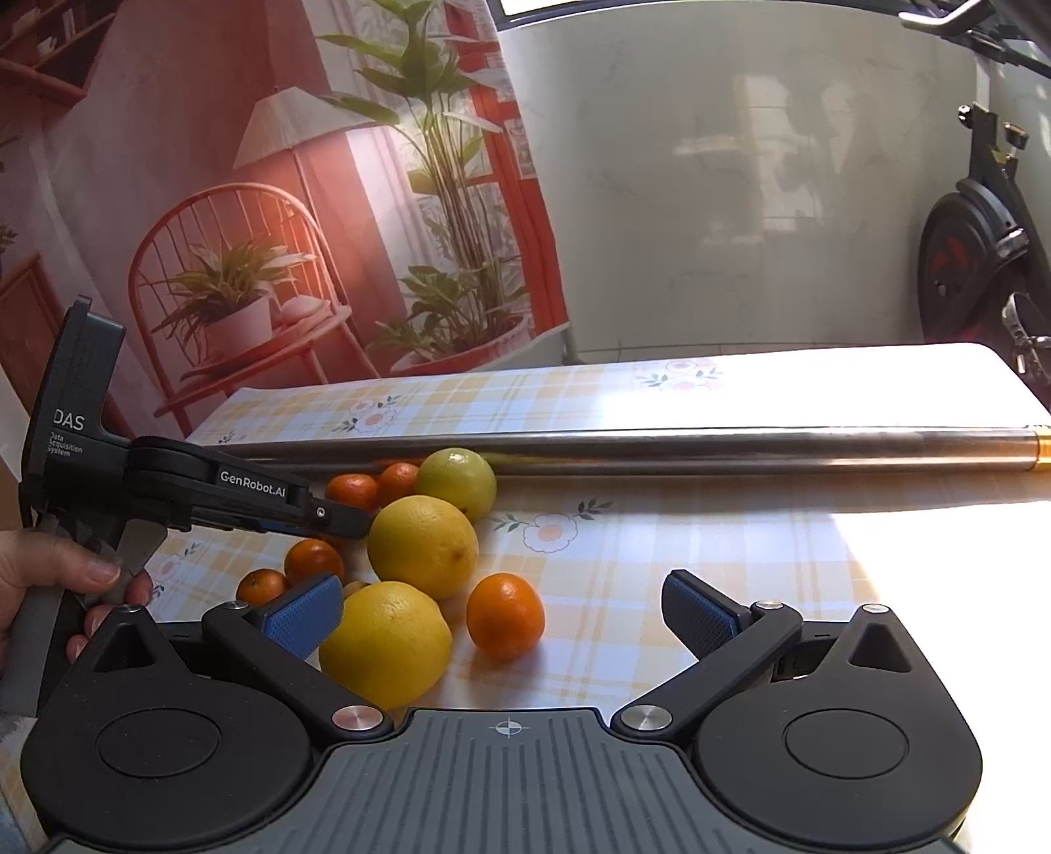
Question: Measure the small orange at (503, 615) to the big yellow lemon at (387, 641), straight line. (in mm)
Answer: About 51 millimetres.

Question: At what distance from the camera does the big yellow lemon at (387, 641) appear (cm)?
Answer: I'd estimate 18.5 centimetres.

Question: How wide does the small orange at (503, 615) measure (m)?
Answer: About 0.036 metres.

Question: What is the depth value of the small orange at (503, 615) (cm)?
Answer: About 20.3 centimetres.

